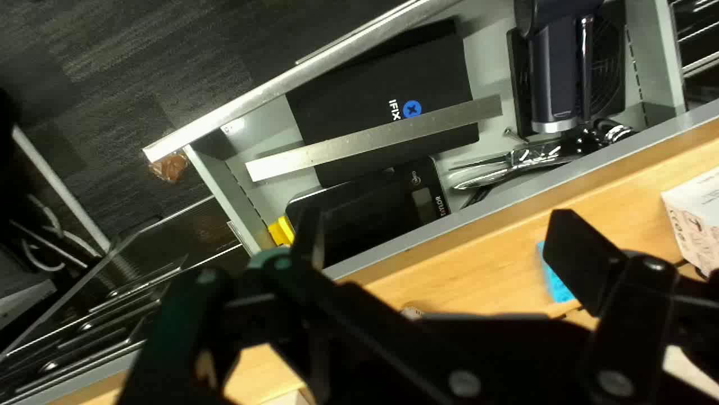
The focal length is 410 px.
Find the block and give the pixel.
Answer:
[554,279]

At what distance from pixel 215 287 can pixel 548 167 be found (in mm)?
503

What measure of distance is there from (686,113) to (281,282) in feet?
1.68

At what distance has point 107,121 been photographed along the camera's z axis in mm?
1256

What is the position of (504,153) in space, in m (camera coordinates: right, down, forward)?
(0.186, -0.066, 0.536)

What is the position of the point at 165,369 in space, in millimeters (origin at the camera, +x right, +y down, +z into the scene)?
(-36, 31, 77)

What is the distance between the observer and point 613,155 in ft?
1.44

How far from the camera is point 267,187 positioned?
53.3 centimetres

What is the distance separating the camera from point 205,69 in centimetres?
120.4

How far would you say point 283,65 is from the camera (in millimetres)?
1204

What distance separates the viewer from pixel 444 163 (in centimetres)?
54.2

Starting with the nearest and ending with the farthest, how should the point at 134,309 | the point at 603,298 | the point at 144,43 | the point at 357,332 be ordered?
1. the point at 357,332
2. the point at 603,298
3. the point at 134,309
4. the point at 144,43

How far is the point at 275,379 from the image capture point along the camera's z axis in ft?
1.51

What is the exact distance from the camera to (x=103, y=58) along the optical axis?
1.19 meters

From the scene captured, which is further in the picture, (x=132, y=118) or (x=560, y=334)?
(x=132, y=118)

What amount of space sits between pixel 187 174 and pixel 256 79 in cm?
38.2

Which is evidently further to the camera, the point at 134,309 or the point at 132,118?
the point at 132,118

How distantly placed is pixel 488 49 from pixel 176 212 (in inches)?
46.72
